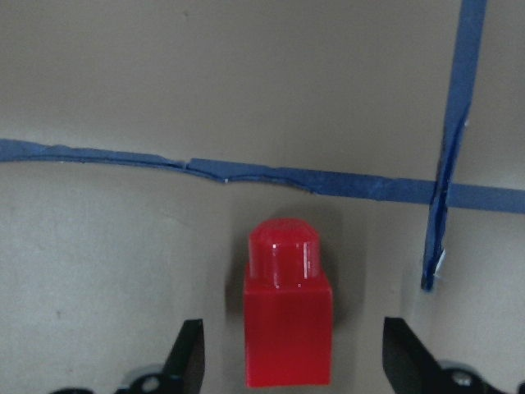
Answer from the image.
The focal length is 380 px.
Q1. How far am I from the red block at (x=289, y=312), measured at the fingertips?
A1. 32 millimetres

